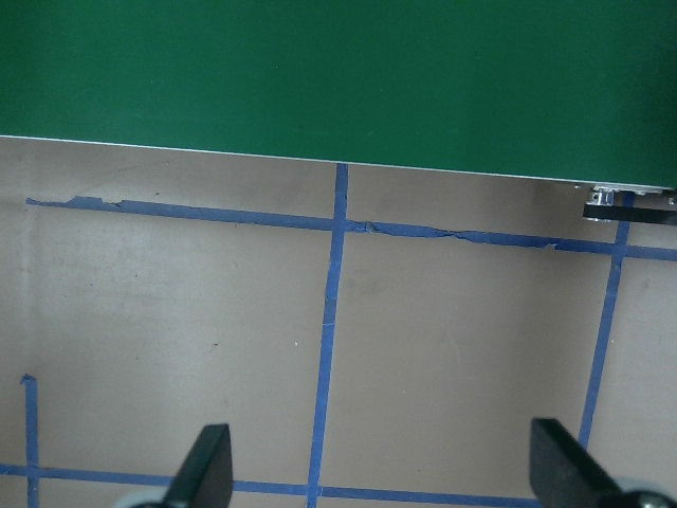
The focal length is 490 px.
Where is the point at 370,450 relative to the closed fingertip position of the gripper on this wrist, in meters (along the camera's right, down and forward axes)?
(0.015, 0.118, 0.281)

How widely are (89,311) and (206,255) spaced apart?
4.34 inches

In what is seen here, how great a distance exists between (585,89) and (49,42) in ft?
1.147

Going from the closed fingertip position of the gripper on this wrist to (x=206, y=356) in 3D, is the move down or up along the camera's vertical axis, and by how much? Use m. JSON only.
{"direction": "down", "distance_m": 0.030}

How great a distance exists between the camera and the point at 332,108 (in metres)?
0.322

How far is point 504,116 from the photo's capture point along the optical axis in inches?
12.84

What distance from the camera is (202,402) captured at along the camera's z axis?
428 millimetres

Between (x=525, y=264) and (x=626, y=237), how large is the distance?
0.089 metres

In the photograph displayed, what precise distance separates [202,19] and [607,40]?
0.263m

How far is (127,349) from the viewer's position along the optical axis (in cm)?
41.8

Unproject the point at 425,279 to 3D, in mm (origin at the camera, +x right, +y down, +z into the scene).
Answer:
(72, 22, 417)

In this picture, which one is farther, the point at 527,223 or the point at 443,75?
the point at 527,223

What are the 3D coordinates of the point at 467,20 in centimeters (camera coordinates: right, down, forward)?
(8.1, -15.1, 31.7)

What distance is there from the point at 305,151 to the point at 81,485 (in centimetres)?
36.2

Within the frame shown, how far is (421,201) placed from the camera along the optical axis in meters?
0.405

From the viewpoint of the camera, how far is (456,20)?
31.7cm

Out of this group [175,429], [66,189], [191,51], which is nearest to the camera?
[191,51]

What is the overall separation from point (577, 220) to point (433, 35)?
0.202m

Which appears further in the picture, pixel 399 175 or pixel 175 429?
pixel 175 429

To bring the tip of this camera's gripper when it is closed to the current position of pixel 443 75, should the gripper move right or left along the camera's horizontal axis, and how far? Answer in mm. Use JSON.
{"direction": "right", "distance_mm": 56}

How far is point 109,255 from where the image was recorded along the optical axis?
40.4cm

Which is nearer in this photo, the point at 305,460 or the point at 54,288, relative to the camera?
the point at 54,288

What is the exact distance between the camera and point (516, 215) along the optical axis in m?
0.410

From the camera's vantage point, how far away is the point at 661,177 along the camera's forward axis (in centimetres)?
33.3

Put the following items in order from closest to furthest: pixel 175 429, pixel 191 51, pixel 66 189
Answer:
pixel 191 51, pixel 66 189, pixel 175 429

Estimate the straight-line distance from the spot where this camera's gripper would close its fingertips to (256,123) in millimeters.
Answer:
225

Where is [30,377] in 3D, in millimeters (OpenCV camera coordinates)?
(-266, 105, 419)
